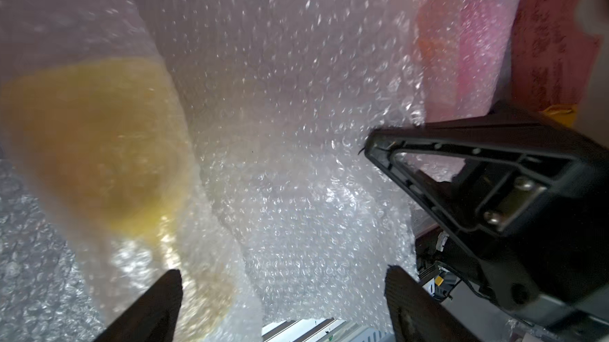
[request] Which way and how far, horizontally and vertically, to line the fingers up with the bubble wrap @ (283, 27)?
[reply] 0 millimetres left and 86 millimetres up
[request] how far do the fingers have to go forward to get to the bubble wrap @ (283, 27)
[reply] about 77 millimetres
